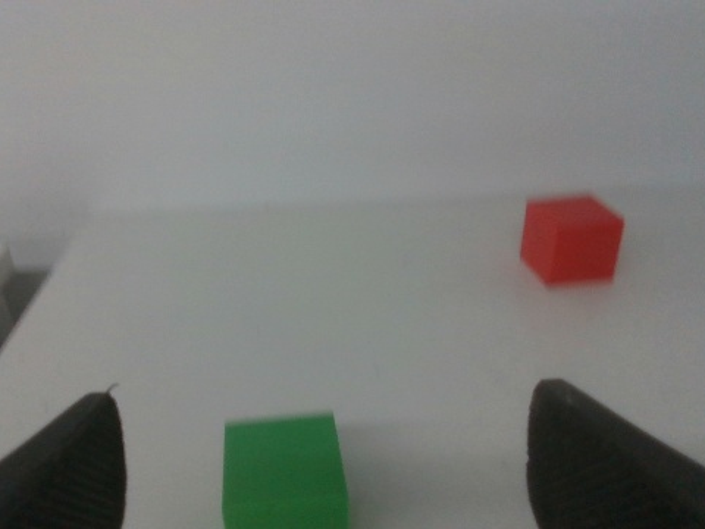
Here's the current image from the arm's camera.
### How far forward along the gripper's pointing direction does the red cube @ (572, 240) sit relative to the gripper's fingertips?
33.8 cm

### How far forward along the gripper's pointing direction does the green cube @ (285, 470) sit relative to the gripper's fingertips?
12.0 cm

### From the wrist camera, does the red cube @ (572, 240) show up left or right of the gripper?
right

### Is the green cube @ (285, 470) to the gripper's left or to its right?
left

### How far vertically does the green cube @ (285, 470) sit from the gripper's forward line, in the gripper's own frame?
10.7 cm down

